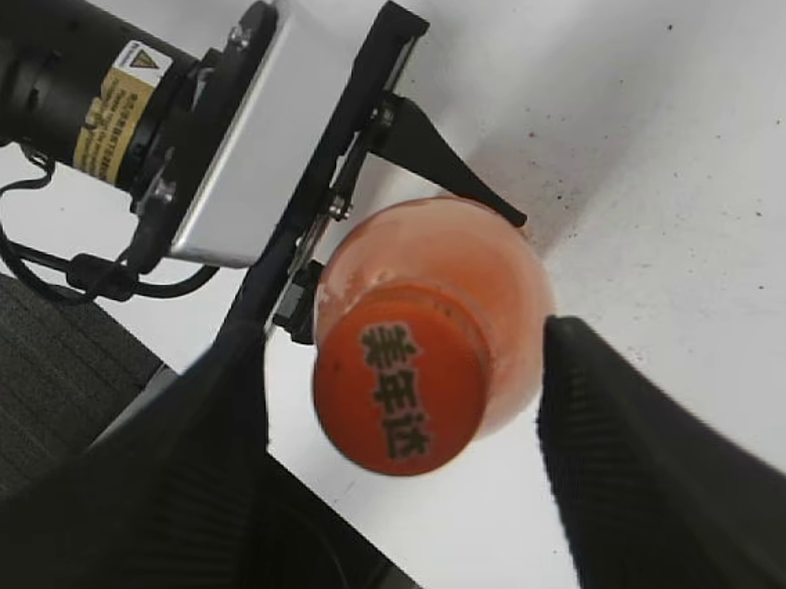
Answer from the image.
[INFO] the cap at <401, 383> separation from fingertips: 11 mm
